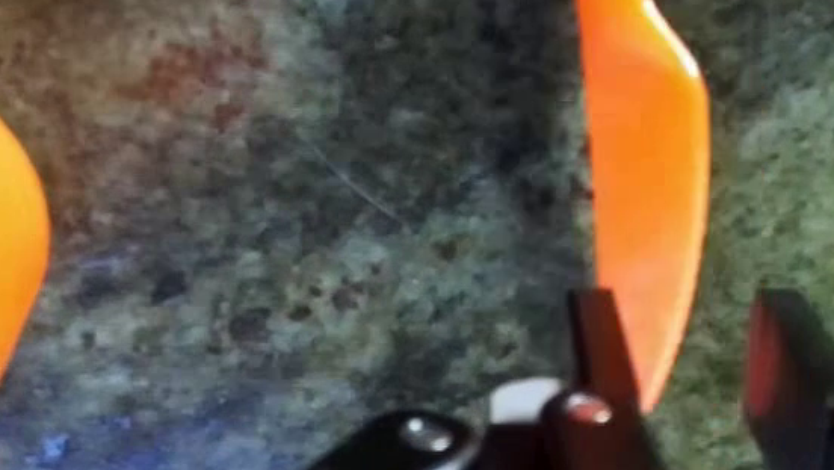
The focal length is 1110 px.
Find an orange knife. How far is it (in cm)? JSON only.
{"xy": [645, 157], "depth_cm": 19.4}
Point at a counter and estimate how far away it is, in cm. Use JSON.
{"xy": [321, 157], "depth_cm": 19.9}
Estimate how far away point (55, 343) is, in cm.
20.9
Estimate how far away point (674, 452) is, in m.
0.225
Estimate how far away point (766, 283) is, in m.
0.212
